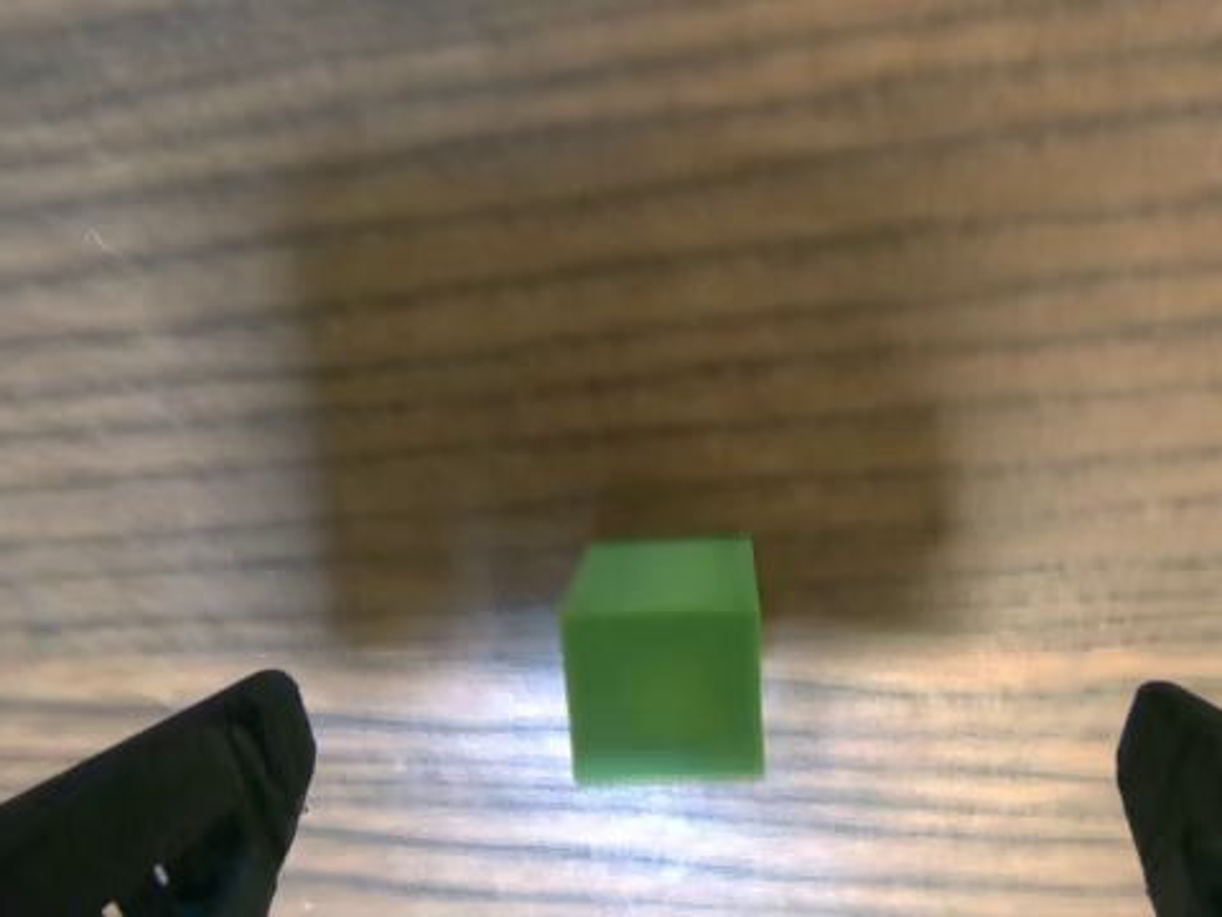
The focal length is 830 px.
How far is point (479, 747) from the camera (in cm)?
13.9
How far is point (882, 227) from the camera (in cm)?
11.7
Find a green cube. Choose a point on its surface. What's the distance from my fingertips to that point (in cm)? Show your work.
Where the fingertips would meet: at (717, 715), depth ≈ 9.8 cm
Green cube: at (665, 661), depth ≈ 9.7 cm
Ahead = object depth - fingertip depth = 9.7 - 9.8 = -0.1 cm
Right of the fingertips ≈ -0.6 cm
Down from the fingertips ≈ -0.7 cm
Total distance = √(ahead² + right² + down²) = √((-0.1)² + (-0.6)² + (-0.7)²) = 0.9 cm
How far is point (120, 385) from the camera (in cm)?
12.4
